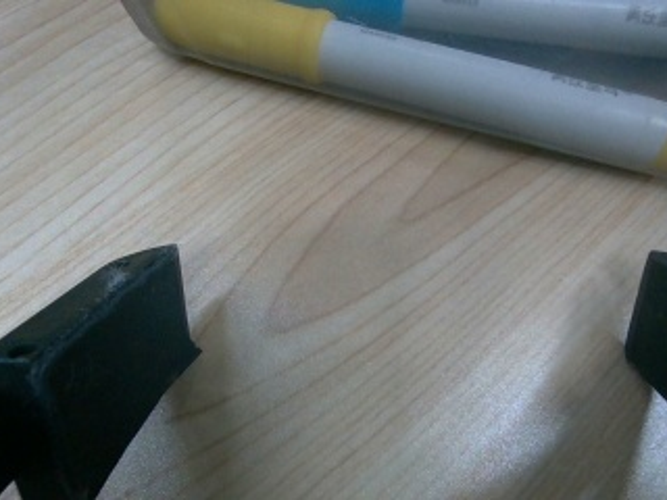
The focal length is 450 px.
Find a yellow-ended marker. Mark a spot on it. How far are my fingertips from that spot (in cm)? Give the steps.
Where the fingertips would meet: pixel (403, 280), depth ≈ 11.4 cm
Yellow-ended marker: pixel (590, 119), depth ≈ 10.6 cm
Forward = object depth - fingertip depth = 10.6 - 11.4 = -0.8 cm
Right of the fingertips ≈ 4.3 cm
Down from the fingertips ≈ -3.8 cm
Straight-line distance = √(forward² + right² + down²) = √((-0.8)² + 4.3² + (-3.8)²) = 5.8 cm
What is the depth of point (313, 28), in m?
0.111
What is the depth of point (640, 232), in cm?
11.2
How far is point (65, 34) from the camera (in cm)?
13.6
